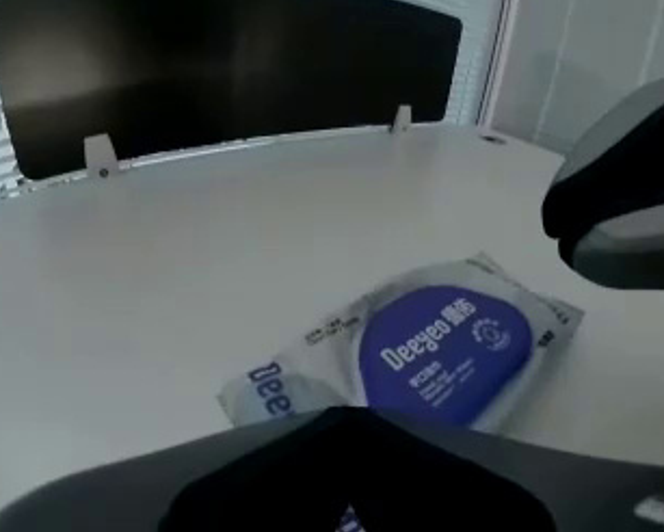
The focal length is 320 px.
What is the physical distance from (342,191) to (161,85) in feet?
0.89

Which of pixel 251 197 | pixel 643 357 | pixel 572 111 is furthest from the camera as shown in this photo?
pixel 572 111

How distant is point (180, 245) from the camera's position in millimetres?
270

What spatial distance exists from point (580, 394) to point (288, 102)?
0.51 meters

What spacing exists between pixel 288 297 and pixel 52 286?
7.49 inches

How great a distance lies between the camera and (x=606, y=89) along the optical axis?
544 mm

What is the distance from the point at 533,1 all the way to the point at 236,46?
0.74 meters

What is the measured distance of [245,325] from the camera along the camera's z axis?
206mm

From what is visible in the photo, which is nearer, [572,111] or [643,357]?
[643,357]

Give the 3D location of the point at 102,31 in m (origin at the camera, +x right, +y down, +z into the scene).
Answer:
(-0.267, -0.265, 0.281)

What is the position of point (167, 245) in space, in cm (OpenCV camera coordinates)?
(-14.3, -1.7, 26.9)

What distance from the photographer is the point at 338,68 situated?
481 millimetres

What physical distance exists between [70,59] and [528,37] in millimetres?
930

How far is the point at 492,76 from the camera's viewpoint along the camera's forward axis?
0.73m

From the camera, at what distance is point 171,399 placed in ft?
0.53

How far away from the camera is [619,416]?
0.16 meters

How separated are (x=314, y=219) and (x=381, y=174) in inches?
6.22

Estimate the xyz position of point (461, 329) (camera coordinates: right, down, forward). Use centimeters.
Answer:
(7.2, 3.6, 17.3)

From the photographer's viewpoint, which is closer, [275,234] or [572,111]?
[275,234]

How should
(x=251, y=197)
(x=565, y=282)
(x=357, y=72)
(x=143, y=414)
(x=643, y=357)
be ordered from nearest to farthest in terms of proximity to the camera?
(x=143, y=414) → (x=643, y=357) → (x=565, y=282) → (x=251, y=197) → (x=357, y=72)

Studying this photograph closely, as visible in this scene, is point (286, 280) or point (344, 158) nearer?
point (286, 280)

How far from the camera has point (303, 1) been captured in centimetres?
38.9

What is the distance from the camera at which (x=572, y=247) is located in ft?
0.28
